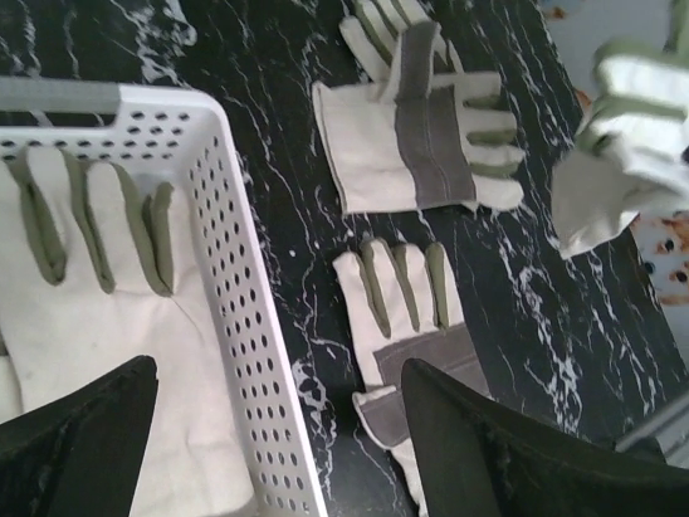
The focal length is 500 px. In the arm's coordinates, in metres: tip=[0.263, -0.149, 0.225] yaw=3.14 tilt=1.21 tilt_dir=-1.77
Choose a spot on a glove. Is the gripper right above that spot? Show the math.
Glove: pixel (93, 276)
Where the gripper would land: (132, 414)
Error right in the image ≈ -0.037 m
Error up in the image ≈ 0.083 m
Image right, in the arm's axes = (cos(yaw), sin(yaw)) = (cos(3.14), sin(3.14)) = (-1.000, 0.002)
Image up, in the arm's axes = (-sin(yaw), cos(yaw)) = (-0.002, -1.000)
Move = error right × image right + error up × image up = -0.037 × (-1.000, 0.002) + 0.083 × (-0.002, -1.000) = (0.037, -0.083) m
New position = tip + move = (0.263, -0.149) + (0.037, -0.083) = (0.300, -0.232) m
Length of the move = √(0.037² + (-0.083)²) = 0.091 m
Lined up (within 0.02 m)? 0.091 ≥ 0.02, so no
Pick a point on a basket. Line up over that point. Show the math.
Basket: pixel (166, 132)
Where the gripper would land: (132, 414)
Error right in the image ≈ -0.006 m, after correcting for the viewing angle (in raw pixels, the point is right of the landing spot)
Error up in the image ≈ 0.180 m
Image right, in the arm's axes = (cos(yaw), sin(yaw)) = (cos(3.14), sin(3.14)) = (-1.000, 0.002)
Image up, in the arm's axes = (-sin(yaw), cos(yaw)) = (-0.002, -1.000)
Move = error right × image right + error up × image up = -0.006 × (-1.000, 0.002) + 0.180 × (-0.002, -1.000) = (0.006, -0.180) m
New position = tip + move = (0.263, -0.149) + (0.006, -0.180) = (0.269, -0.329) m
Length of the move = √(0.006² + (-0.180)²) = 0.180 m
Lined up to begin with (within 0.02 m)? 0.180 ≥ 0.02, so no
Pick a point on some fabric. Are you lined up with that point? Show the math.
Fabric: pixel (414, 141)
Where the gripper would land: (132, 414)
Error right in the image ≈ 0.252 m
Error up in the image ≈ 0.282 m
Image right, in the arm's axes = (cos(yaw), sin(yaw)) = (cos(3.14), sin(3.14)) = (-1.000, 0.002)
Image up, in the arm's axes = (-sin(yaw), cos(yaw)) = (-0.002, -1.000)
Move = error right × image right + error up × image up = 0.252 × (-1.000, 0.002) + 0.282 × (-0.002, -1.000) = (-0.253, -0.281) m
New position = tip + move = (0.263, -0.149) + (-0.253, -0.281) = (0.010, -0.430) m
Length of the move = √((-0.253)² + (-0.281)²) = 0.378 m
Lined up (within 0.02 m)? 0.378 ≥ 0.02, so no
